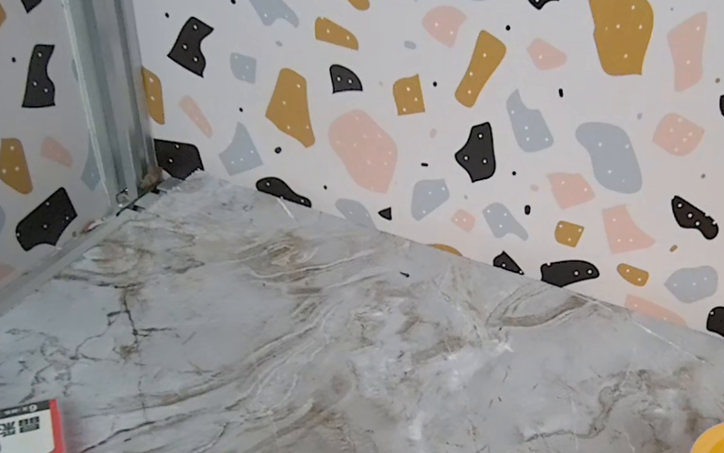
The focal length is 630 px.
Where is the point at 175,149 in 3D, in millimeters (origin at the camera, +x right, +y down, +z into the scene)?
(-148, -52, 581)

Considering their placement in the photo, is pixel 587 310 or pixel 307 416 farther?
pixel 587 310

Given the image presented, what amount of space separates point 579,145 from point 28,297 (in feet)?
1.21

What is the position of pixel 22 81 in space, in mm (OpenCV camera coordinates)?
(-220, -83, 495)

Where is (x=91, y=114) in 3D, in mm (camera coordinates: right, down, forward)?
(-198, -71, 547)

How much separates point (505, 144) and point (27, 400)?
33.3 cm

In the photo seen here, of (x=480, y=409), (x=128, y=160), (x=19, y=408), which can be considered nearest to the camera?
(x=19, y=408)

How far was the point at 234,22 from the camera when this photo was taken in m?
0.51

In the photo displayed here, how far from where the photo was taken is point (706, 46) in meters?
0.39

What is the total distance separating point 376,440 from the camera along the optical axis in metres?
0.34

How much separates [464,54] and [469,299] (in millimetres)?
158

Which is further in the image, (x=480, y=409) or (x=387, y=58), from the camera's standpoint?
(x=387, y=58)

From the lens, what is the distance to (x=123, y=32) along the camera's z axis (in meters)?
0.53

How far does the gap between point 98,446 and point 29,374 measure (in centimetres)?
6.7

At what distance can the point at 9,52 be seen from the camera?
48.2cm

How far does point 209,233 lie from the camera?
50.0 centimetres

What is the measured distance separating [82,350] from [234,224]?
0.15m

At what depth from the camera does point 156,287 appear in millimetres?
443

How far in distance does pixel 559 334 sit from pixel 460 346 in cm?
7.6

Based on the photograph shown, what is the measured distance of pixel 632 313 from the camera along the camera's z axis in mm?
452

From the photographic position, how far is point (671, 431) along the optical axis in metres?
0.36

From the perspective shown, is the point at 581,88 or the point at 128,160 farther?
the point at 128,160

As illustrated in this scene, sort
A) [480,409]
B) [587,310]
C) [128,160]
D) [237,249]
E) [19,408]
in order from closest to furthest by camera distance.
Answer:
1. [19,408]
2. [480,409]
3. [587,310]
4. [237,249]
5. [128,160]
